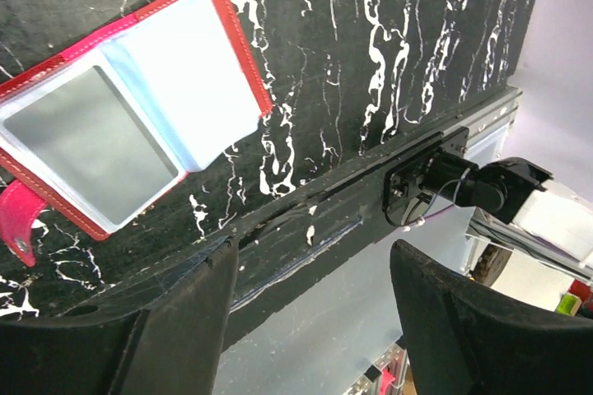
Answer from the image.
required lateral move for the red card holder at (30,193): left
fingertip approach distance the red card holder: 47 mm
